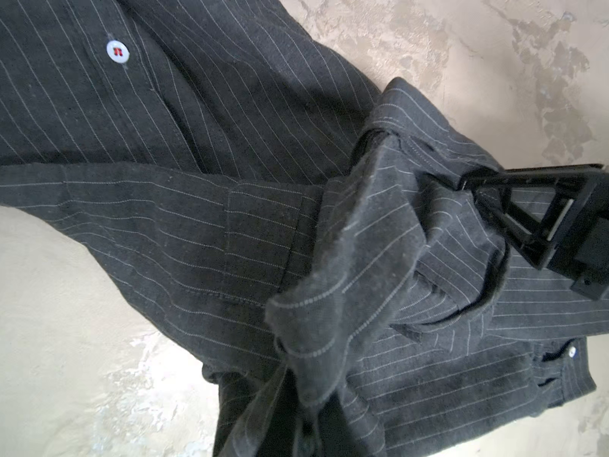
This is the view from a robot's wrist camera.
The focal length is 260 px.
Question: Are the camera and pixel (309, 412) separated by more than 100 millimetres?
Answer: no

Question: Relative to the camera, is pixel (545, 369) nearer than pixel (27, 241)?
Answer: no

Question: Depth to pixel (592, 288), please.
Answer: 152 millimetres

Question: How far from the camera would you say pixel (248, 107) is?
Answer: 207 millimetres

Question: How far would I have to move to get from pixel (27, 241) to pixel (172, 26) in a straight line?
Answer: 178 millimetres

